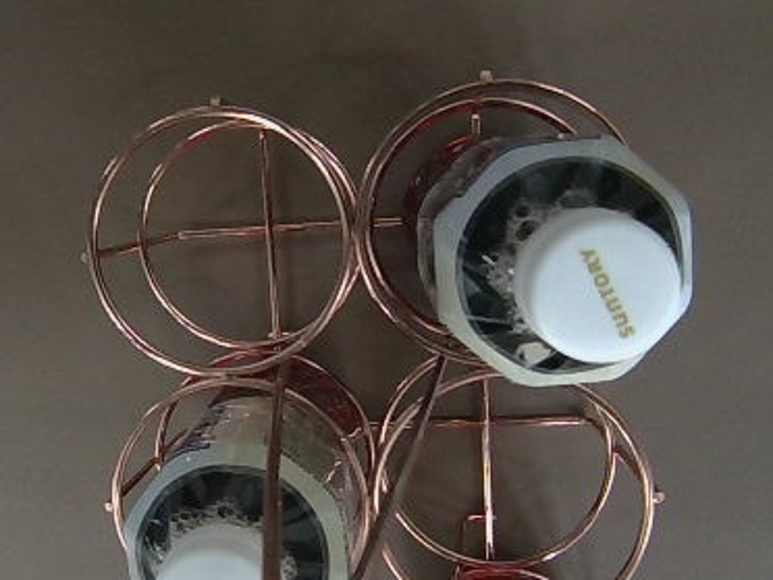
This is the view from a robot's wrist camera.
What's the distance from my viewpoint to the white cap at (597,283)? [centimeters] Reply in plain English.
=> Roughly 21.3 centimeters from the viewpoint.
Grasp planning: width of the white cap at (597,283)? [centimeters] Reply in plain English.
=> 3.6 centimeters wide.
